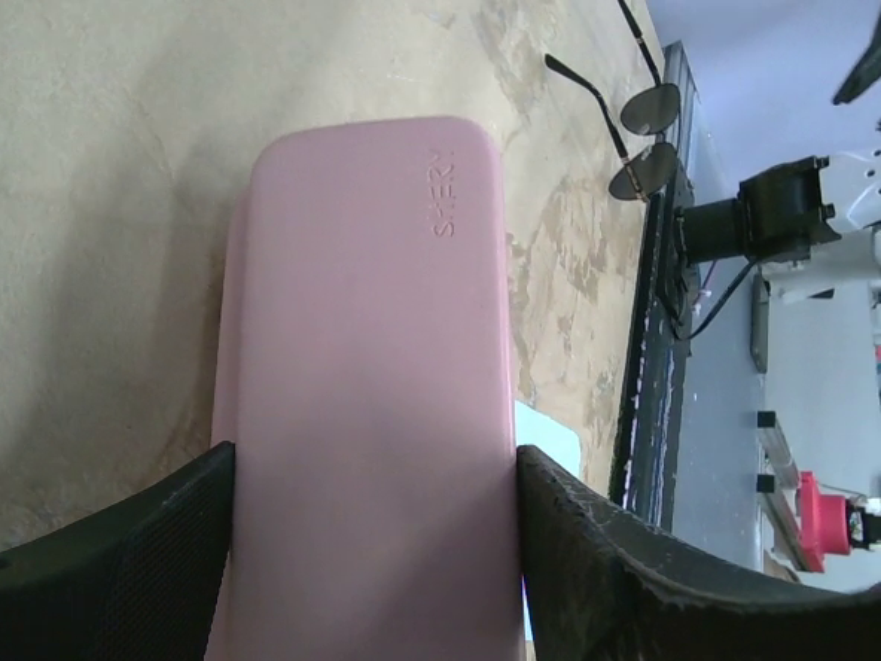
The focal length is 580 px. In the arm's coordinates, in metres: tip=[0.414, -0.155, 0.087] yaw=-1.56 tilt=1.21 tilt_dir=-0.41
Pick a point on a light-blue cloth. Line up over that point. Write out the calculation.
Light-blue cloth: at (539, 430)
Going straight down, the gripper lands at: (380, 459)
Gap right in the image ≈ 0.226 m
Gap up in the image ≈ 0.024 m
Image right, in the arm's axes = (cos(yaw), sin(yaw)) = (cos(-1.56), sin(-1.56)) = (0.011, -1.000)
Image up, in the arm's axes = (-sin(yaw), cos(yaw)) = (1.000, 0.011)
Move = gap right × image right + gap up × image up = 0.226 × (0.011, -1.000) + 0.024 × (1.000, 0.011) = (0.026, -0.226) m
Target = tip + move = (0.414, -0.155) + (0.026, -0.226) = (0.440, -0.381) m
Distance to move = √(0.026² + (-0.226)²) = 0.227 m
Lined up before moving (within 0.02 m)? 0.227 ≥ 0.02, so no
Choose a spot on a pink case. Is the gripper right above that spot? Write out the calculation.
Pink case: at (369, 599)
Going straight down, the gripper lands at: (380, 459)
Gap right in the image ≈ -0.013 m
Gap up in the image ≈ -0.030 m
Image right, in the arm's axes = (cos(yaw), sin(yaw)) = (cos(-1.56), sin(-1.56)) = (0.011, -1.000)
Image up, in the arm's axes = (-sin(yaw), cos(yaw)) = (1.000, 0.011)
Move = gap right × image right + gap up × image up = -0.013 × (0.011, -1.000) + (-0.030) × (1.000, 0.011) = (-0.030, 0.013) m
Target = tip + move = (0.414, -0.155) + (-0.030, 0.013) = (0.384, -0.142) m
Distance to move = √((-0.030)² + 0.013²) = 0.033 m
Lined up (within 0.02 m)? 0.033 ≥ 0.02, so no
